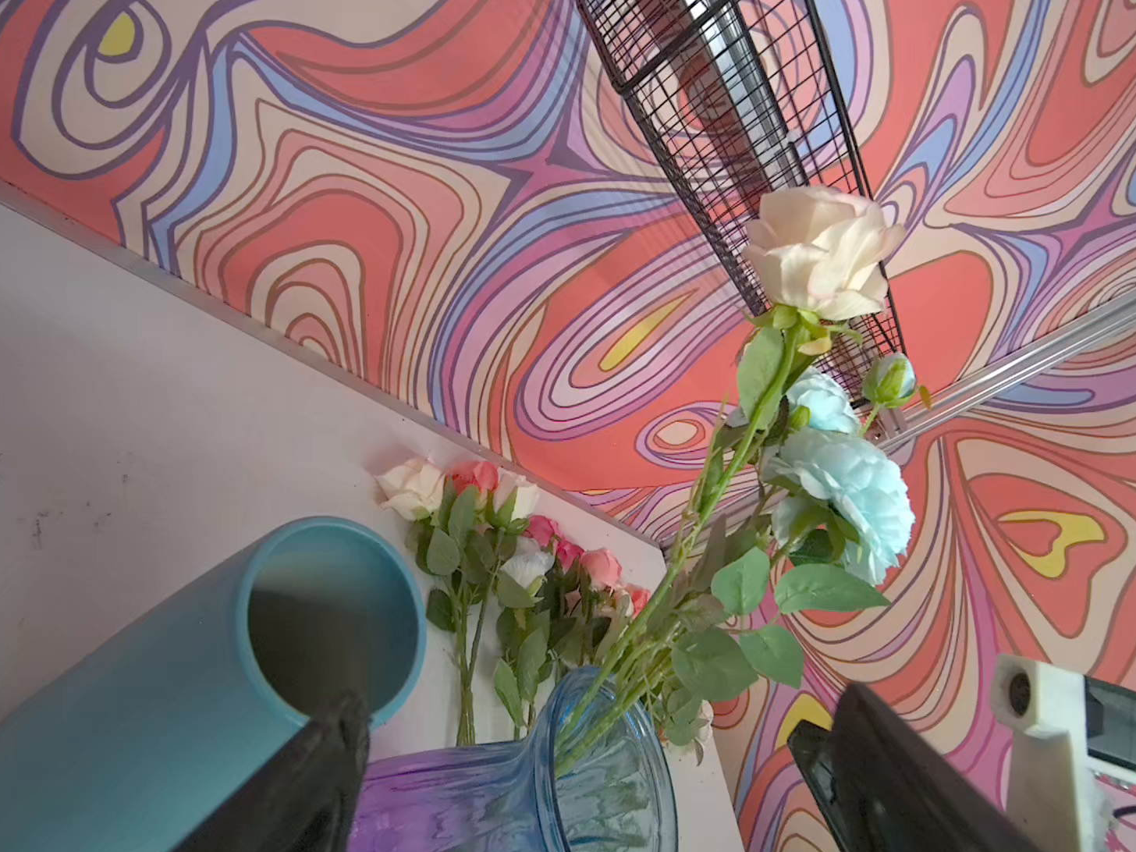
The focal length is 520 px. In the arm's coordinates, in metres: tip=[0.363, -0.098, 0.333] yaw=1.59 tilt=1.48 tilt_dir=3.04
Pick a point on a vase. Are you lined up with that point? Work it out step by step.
Vase: at (469, 822)
Where the gripper would land if it went straight down: below the image
Gap right in the image ≈ 0.117 m
Gap up in the image ≈ 0.055 m
Image right, in the arm's axes = (cos(yaw), sin(yaw)) = (cos(1.59), sin(1.59)) = (-0.019, 1.000)
Image up, in the arm's axes = (-sin(yaw), cos(yaw)) = (-1.000, -0.019)
Move = gap right · image right + gap up · image up = 0.117 · (-0.019, 1.000) + 0.055 · (-1.000, -0.019) = (-0.057, 0.116) m
Target = tip + move = (0.363, -0.098) + (-0.057, 0.116) = (0.306, 0.018) m
Length of the move = √((-0.057)² + 0.116²) = 0.129 m
Lined up (within 0.02 m)? 0.129 ≥ 0.02, so no
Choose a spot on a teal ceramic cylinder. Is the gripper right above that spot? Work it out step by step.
Teal ceramic cylinder: at (141, 737)
Where the gripper would land if it went straight down: below the image
Gap right in the image ≈ -0.028 m
Gap up in the image ≈ 0.036 m
Image right, in the arm's axes = (cos(yaw), sin(yaw)) = (cos(1.59), sin(1.59)) = (-0.019, 1.000)
Image up, in the arm's axes = (-sin(yaw), cos(yaw)) = (-1.000, -0.019)
Move = gap right · image right + gap up · image up = -0.028 · (-0.019, 1.000) + 0.036 · (-1.000, -0.019) = (-0.035, -0.029) m
Target = tip + move = (0.363, -0.098) + (-0.035, -0.029) = (0.328, -0.127) m
Length of the move = √((-0.035)² + (-0.029)²) = 0.045 m
Lined up (within 0.02 m)? 0.045 ≥ 0.02, so no
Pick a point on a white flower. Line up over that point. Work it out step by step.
White flower: at (822, 237)
Where the gripper would land if it went straight down: below the image
Gap right in the image ≈ 0.044 m
Gap up in the image ≈ 0.184 m
Image right, in the arm's axes = (cos(yaw), sin(yaw)) = (cos(1.59), sin(1.59)) = (-0.019, 1.000)
Image up, in the arm's axes = (-sin(yaw), cos(yaw)) = (-1.000, -0.019)
Move = gap right · image right + gap up · image up = 0.044 · (-0.019, 1.000) + 0.184 · (-1.000, -0.019) = (-0.185, 0.041) m
Target = tip + move = (0.363, -0.098) + (-0.185, 0.041) = (0.178, -0.057) m
Length of the move = √((-0.185)² + 0.041²) = 0.189 m
Lined up before moving (within 0.02 m)? 0.189 ≥ 0.02, so no
